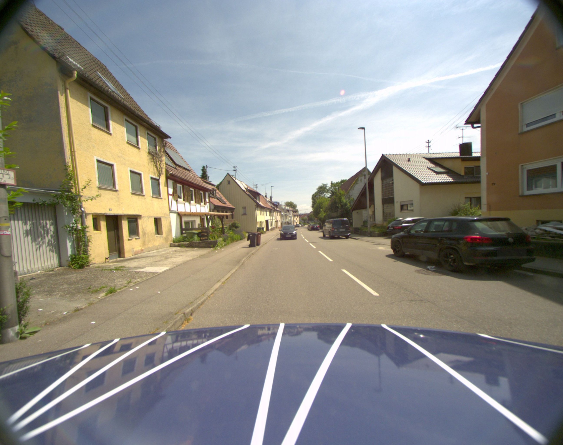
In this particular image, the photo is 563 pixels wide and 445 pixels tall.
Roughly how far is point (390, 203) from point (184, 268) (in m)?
20.8

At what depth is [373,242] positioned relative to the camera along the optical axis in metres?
15.1

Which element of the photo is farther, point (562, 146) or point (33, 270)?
point (562, 146)

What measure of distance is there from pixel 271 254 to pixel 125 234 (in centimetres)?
700

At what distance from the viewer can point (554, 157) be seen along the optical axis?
7.94 meters

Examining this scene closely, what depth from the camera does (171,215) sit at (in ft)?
42.4

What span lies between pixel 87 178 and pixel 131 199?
7.23ft

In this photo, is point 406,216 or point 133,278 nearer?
point 133,278

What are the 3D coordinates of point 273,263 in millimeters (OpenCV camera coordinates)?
(-409, 1663, 8620)

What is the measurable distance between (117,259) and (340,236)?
16.7 m

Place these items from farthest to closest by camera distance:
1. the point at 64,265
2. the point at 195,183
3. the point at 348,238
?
the point at 348,238 → the point at 195,183 → the point at 64,265

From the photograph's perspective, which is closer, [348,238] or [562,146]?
[562,146]

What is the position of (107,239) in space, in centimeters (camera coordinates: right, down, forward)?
(-745, 63, 842)

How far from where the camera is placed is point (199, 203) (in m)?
17.3

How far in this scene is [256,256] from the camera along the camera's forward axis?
10.6 meters

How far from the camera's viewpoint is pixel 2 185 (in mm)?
2484

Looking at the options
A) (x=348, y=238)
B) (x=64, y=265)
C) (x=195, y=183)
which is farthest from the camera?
(x=348, y=238)

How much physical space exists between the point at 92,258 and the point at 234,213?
20.5 meters

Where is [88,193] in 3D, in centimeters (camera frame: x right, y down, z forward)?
(-743, -118, 755)

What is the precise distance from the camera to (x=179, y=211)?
14.1 meters

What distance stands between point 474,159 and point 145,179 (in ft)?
81.2

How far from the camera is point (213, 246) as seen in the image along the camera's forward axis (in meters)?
12.5

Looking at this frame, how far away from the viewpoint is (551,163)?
319 inches
